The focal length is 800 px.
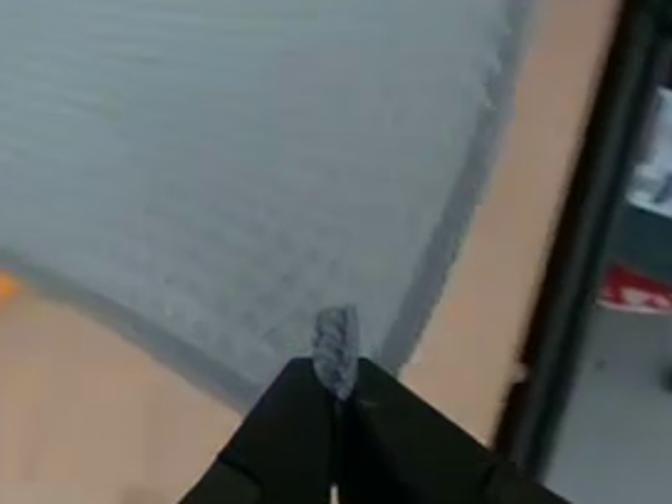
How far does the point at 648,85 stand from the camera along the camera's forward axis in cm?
33.8

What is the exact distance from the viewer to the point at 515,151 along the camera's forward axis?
325mm

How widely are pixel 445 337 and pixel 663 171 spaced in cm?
39.8

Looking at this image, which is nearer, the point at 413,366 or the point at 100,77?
the point at 100,77

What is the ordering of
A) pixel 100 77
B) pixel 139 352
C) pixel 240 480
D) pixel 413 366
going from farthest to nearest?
pixel 413 366
pixel 139 352
pixel 100 77
pixel 240 480

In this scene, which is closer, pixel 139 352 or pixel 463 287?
pixel 139 352

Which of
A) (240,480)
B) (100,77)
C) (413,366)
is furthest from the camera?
(413,366)

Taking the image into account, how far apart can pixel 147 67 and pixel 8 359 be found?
0.112 meters

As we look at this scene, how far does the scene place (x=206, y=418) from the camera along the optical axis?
29.6 centimetres

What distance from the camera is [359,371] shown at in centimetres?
9.8

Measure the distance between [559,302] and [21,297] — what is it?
210mm

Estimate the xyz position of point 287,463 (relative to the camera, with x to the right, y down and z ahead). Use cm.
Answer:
(-0.5, 1.9, 7.3)

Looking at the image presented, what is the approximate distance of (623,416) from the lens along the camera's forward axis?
1156 mm

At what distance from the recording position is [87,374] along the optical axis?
27.9 cm

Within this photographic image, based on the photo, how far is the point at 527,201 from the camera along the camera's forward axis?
12.96 inches

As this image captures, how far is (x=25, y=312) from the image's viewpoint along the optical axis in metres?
0.270

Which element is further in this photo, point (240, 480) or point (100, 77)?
point (100, 77)

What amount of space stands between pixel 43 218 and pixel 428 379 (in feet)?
0.535

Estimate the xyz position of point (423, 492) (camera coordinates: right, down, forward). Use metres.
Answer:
(0.007, 0.020, 0.069)

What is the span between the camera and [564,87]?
33.0 cm

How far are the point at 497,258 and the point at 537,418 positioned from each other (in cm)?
6.9

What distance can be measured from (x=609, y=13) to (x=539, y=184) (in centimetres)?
7.4

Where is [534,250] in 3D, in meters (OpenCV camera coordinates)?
(0.079, 0.000, 0.333)
